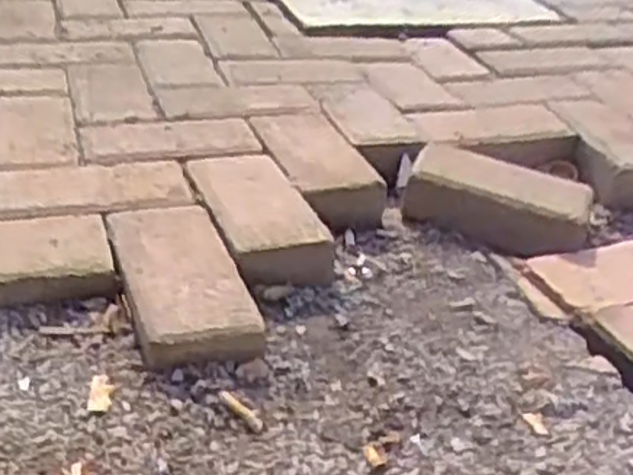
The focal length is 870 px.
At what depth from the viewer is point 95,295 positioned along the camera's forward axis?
78.8 cm

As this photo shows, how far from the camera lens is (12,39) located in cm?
120.2

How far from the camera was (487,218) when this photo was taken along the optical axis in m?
1.06

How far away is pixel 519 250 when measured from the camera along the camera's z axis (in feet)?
3.46

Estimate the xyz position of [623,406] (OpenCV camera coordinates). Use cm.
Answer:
(28.3, 15.6, 80.2)

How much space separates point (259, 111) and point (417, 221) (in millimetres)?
262

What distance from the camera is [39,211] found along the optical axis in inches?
33.64

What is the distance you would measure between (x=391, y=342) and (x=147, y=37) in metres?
0.69

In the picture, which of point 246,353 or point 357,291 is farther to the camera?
point 357,291

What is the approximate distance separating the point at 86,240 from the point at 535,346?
0.46 meters

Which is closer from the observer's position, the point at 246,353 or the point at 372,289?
the point at 246,353

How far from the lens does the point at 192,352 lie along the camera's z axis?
0.74 metres

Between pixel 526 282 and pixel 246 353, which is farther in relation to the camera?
pixel 526 282

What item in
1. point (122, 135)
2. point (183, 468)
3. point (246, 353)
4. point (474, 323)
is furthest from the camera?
point (122, 135)

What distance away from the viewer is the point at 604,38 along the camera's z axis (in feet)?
5.64

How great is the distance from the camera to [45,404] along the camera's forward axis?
0.70 meters

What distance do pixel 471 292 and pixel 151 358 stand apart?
37.8 cm

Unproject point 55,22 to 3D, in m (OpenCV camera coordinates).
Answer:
(-0.380, -0.310, 1.294)

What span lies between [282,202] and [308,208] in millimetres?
33

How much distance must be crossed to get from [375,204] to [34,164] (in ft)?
1.29

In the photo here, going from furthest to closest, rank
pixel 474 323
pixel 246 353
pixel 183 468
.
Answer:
1. pixel 474 323
2. pixel 246 353
3. pixel 183 468

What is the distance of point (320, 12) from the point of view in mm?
1645

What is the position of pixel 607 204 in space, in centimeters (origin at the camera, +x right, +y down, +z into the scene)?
(37.2, -4.0, 114.1)
